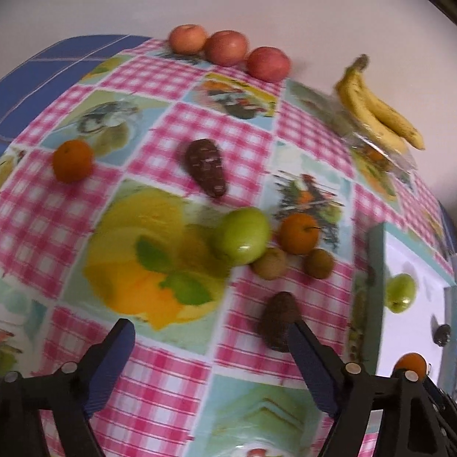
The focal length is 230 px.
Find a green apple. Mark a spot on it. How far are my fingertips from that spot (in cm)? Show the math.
Where the fingertips would meet: pixel (209, 317), depth ≈ 13.1 cm
Green apple: pixel (241, 236), depth ≈ 15.0 cm
Forward = object depth - fingertip depth = 15.0 - 13.1 = 1.9 cm
Right of the fingertips ≈ 2.2 cm
Down from the fingertips ≈ -5.0 cm
Distance = √(forward² + right² + down²) = √(1.9² + 2.2² + (-5.0)²) = 5.8 cm
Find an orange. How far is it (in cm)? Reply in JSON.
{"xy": [74, 156], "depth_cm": 14.4}
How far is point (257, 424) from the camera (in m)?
0.14
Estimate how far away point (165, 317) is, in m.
0.15
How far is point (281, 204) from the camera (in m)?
0.21
